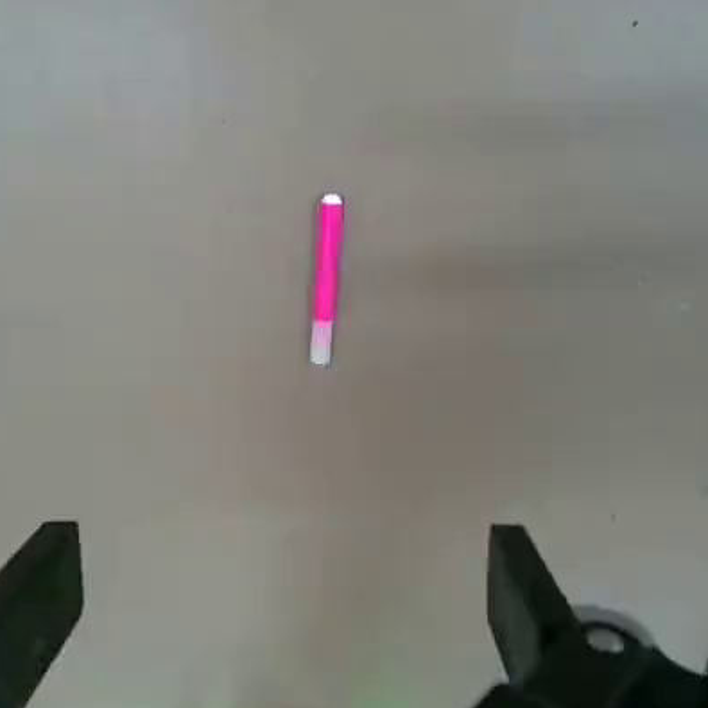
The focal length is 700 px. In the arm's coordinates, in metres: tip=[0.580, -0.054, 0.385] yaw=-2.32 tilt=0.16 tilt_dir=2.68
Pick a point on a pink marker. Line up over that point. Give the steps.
Pink marker: pixel (328, 244)
Going straight down, the gripper lands at: (300, 235)
Error right in the image: about 0.022 m
Error up in the image: about -0.006 m
Image right, in the arm's axes = (cos(yaw), sin(yaw)) = (cos(-2.32), sin(-2.32)) = (-0.681, -0.732)
Image up, in the arm's axes = (-sin(yaw), cos(yaw)) = (0.732, -0.681)
Move = error right * image right + error up * image up = 0.022 * (-0.681, -0.732) + (-0.006) * (0.732, -0.681) = (-0.019, -0.012) m
Target = tip + move = (0.580, -0.054) + (-0.019, -0.012) = (0.561, -0.066) m
Length of the move = sqrt((-0.019)^2 + (-0.012)^2) = 0.022 m
Lined up before the move (within 0.02 m)? 0.022 >= 0.02, so no
